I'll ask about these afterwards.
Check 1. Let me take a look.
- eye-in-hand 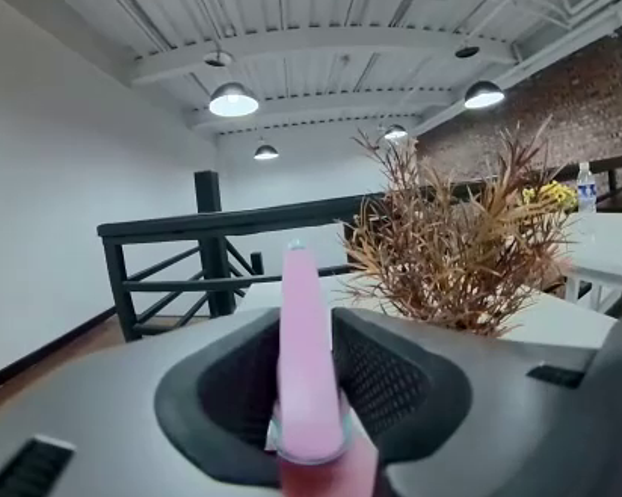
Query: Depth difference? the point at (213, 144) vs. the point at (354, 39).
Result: 2.38 meters.
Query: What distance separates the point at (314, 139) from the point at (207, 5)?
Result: 3.63 meters.
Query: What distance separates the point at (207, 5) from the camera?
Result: 1.25 meters.
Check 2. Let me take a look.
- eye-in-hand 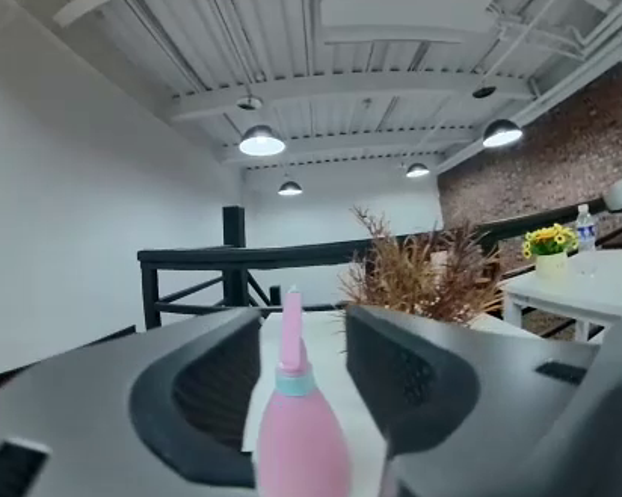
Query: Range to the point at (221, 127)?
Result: 3.22 meters.
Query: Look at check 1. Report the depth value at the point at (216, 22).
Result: 1.50 meters.
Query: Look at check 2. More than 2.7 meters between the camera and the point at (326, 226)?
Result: Yes.
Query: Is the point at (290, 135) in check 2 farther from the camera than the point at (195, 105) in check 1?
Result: Yes.
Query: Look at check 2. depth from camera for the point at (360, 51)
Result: 1.92 meters.
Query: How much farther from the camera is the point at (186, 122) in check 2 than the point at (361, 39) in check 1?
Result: 0.79 meters.
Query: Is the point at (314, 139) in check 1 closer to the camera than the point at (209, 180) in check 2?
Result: No.
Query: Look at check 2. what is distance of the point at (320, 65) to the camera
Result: 2.12 meters.
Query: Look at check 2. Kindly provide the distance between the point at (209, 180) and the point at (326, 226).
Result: 2.70 meters.
